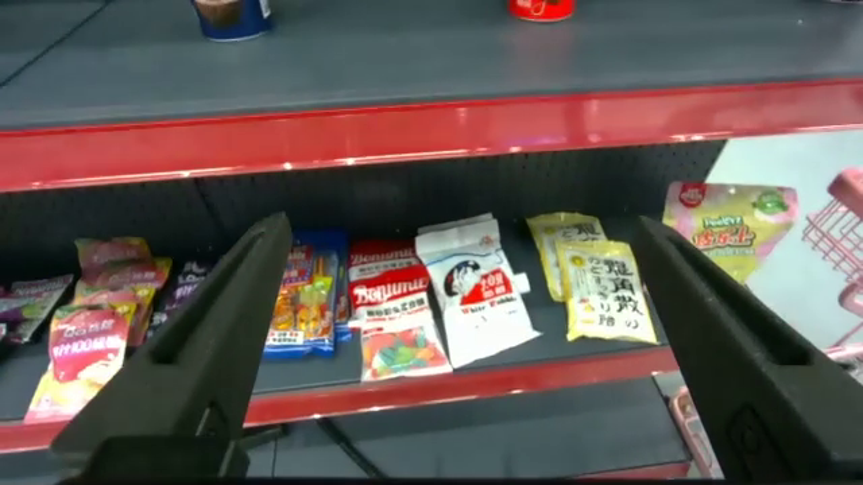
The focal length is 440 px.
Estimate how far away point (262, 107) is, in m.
0.306
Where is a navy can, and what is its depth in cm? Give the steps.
Position in the image: (237, 26)
Edge pixels: (200, 20), (270, 20)
Span in the image = 270 - 200 = 70 px
True span ≈ 6.1 cm
Distance from the camera = focal length * true span / span in the image = 440 * 6.1 / 70 = 38.3 cm
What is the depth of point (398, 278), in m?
0.673
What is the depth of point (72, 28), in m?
0.439
